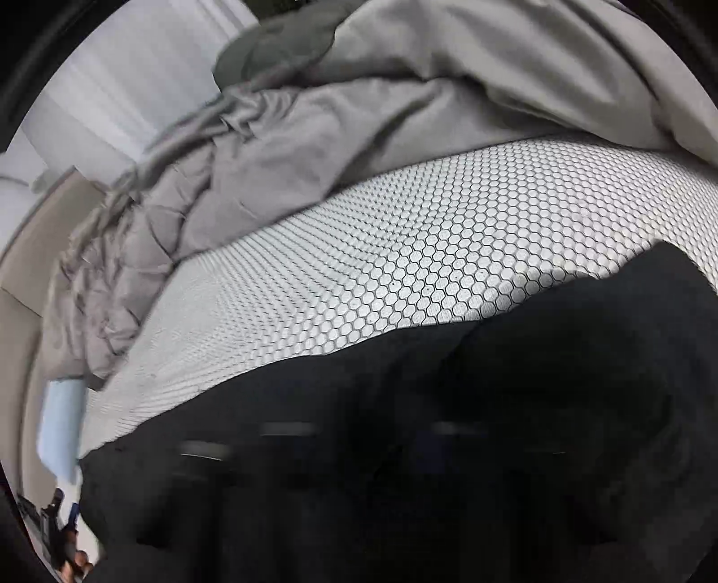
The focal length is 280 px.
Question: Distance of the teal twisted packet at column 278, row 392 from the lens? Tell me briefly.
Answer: This photo doesn't show any teal twisted packet.

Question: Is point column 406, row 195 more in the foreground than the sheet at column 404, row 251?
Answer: no

